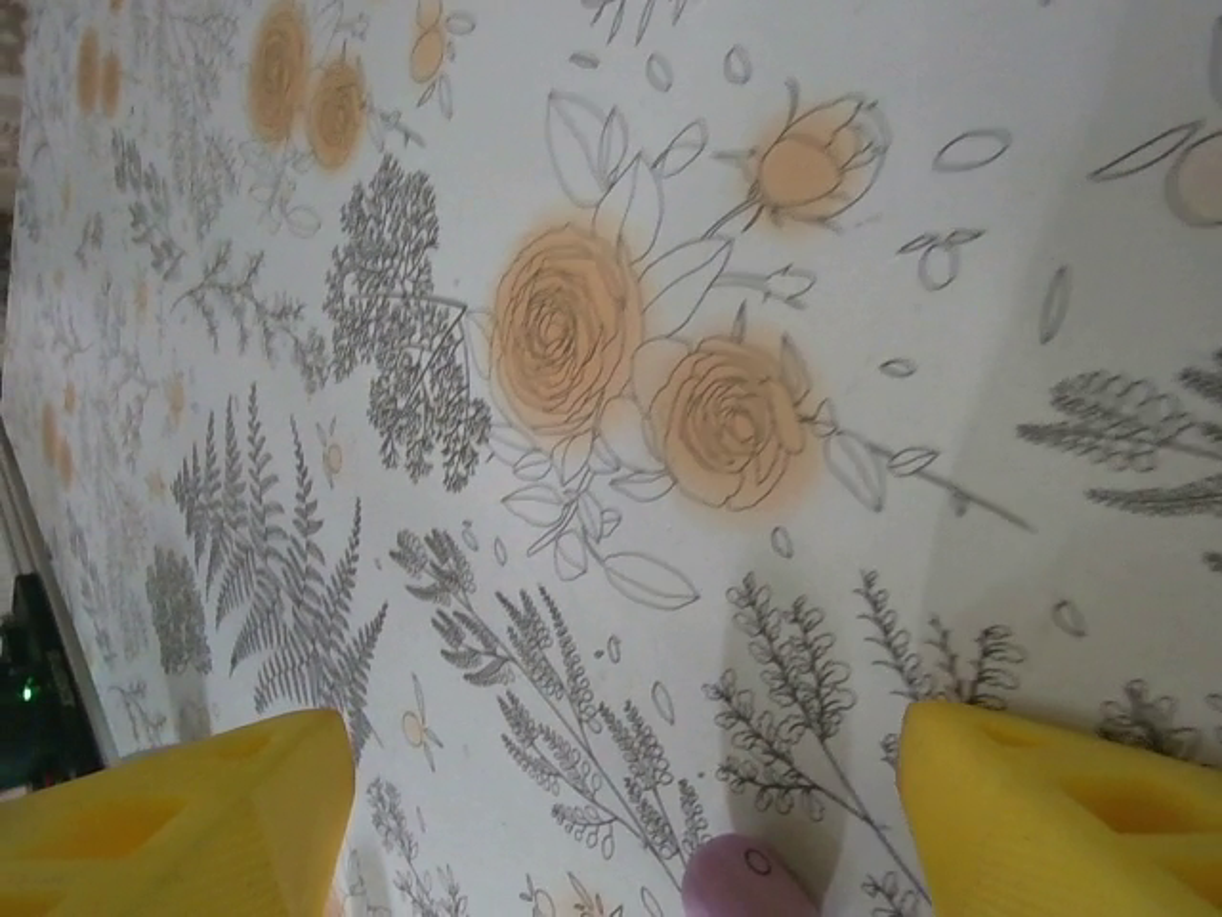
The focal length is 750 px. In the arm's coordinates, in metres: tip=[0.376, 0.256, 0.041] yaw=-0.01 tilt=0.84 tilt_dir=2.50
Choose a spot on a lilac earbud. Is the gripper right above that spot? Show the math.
Lilac earbud: pixel (745, 883)
Going straight down, the gripper lands at: (749, 689)
Offset right in the image ≈ 0.004 m
Offset up in the image ≈ -0.025 m
Image right, in the arm's axes = (cos(yaw), sin(yaw)) = (cos(-0.01), sin(-0.01)) = (1.000, -0.010)
Image up, in the arm's axes = (-sin(yaw), cos(yaw)) = (0.010, 1.000)
Move = offset right * image right + offset up * image up = 0.004 * (1.000, -0.010) + (-0.025) * (0.010, 1.000) = (0.004, -0.025) m
Target = tip + move = (0.376, 0.256) + (0.004, -0.025) = (0.380, 0.231) m
Distance to move = sqrt(0.004^2 + (-0.025)^2) = 0.025 m
Lined up (within 0.02 m)? 0.025 >= 0.02, so no
